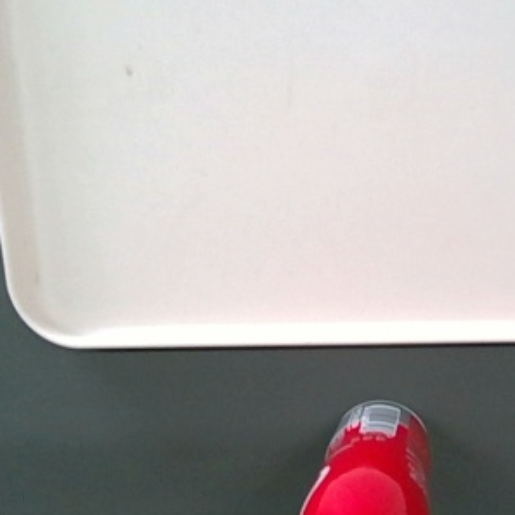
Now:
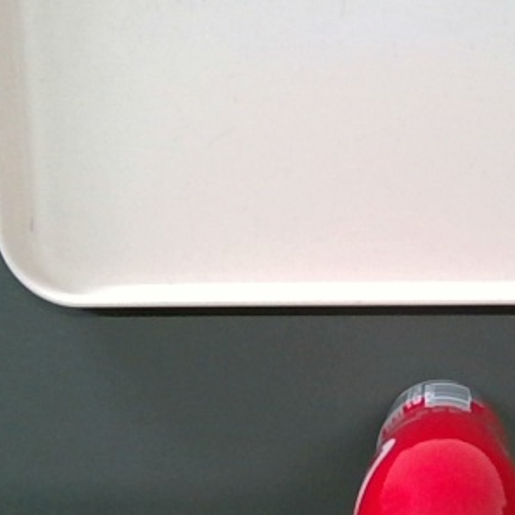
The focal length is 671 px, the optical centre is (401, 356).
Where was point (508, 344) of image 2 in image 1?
[432, 371]
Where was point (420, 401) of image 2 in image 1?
[357, 425]
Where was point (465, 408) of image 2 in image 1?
[391, 433]
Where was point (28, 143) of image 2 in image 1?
[30, 210]
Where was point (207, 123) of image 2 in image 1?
[179, 194]
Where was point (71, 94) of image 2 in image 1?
[64, 170]
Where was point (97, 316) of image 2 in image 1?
[94, 352]
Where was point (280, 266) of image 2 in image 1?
[244, 310]
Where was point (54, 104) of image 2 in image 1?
[50, 178]
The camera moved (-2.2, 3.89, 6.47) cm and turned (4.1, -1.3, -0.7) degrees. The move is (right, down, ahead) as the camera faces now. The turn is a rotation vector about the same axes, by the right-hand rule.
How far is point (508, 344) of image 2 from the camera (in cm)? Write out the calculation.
Same point in image 1: (432, 371)
Lens distortion: small
Corrected for the turn = (432, 371) rotated by (-4.1, 1.3, 0.7) degrees = (447, 420)
Shift in y = 420 − 344 = 76 px
Pixels from centre = 420 − 356 = 64 px
Depth = (focal length × move down − pixels from centre × move ahead) ÷ shift = (671 × 3.89 − 64 × 6.47) ÷ 76 = (2610.19 − 414.08) ÷ 76 = 2196.11 ÷ 76 = 28.9 cm
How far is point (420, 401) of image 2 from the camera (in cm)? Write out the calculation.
Same point in image 1: (357, 425)
Lens distortion: small
Corrected for the turn = (357, 425) rotated by (-4.1, 1.3, 0.7) degrees = (371, 473)
Shift in y = 473 − 401 = 72 px
Pixels from centre = 473 − 356 = 117 px
Depth = (focal length × move down − pixels from centre × move ahead) ÷ shift = (671 × 3.89 − 117 × 6.47) ÷ 72 = (2610.19 − 756.99) ÷ 72 = 1853.2 ÷ 72 = 25.7 cm
